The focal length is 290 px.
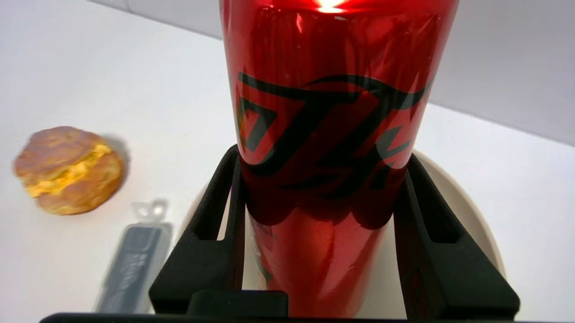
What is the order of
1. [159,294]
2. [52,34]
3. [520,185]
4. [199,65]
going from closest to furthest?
[159,294] < [520,185] < [199,65] < [52,34]

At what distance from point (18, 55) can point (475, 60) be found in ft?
1.960

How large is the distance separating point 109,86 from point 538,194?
19.37 inches

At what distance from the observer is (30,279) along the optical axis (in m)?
0.243

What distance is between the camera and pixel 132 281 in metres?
0.222

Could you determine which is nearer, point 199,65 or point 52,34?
point 199,65

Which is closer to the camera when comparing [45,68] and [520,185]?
[520,185]

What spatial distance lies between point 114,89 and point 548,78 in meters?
0.461

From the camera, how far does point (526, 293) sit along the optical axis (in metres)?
0.214

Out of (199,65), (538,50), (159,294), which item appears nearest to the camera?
(159,294)

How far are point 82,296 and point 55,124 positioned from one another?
0.701ft

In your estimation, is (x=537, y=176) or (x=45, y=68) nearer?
(x=537, y=176)

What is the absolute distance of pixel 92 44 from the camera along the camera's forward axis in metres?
0.446

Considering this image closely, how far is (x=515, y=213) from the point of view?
0.821 ft

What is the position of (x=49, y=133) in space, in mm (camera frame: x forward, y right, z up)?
(262, -217, 29)

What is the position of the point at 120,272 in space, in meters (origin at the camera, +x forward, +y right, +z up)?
(0.229, -0.134, -0.084)

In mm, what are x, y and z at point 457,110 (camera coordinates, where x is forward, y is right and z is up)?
(310, 178, 58)

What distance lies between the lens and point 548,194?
0.851 ft

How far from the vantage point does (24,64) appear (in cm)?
41.6

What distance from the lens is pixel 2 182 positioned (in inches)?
11.41

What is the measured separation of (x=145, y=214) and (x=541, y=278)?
12.93 inches

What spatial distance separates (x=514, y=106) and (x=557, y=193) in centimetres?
8.6

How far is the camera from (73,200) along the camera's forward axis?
0.250 meters
